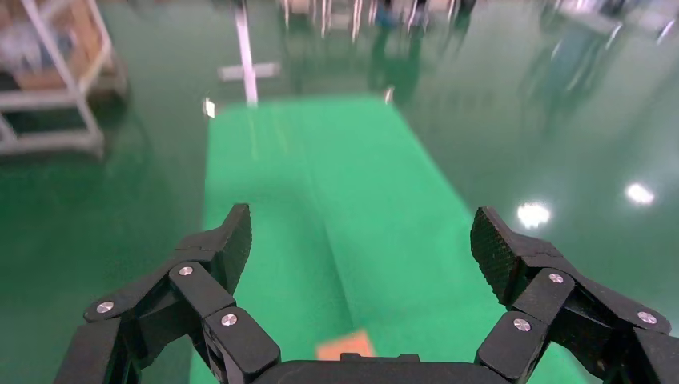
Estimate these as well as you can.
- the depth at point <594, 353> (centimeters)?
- It's 9 cm away.
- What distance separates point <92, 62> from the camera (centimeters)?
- Estimated at 185 cm.
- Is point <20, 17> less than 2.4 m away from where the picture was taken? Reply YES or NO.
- YES.
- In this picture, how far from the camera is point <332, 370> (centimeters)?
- Around 7 cm.
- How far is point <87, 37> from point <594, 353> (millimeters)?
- Roughly 2425 mm.
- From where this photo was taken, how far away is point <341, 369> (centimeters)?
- Somewhere near 7 cm.
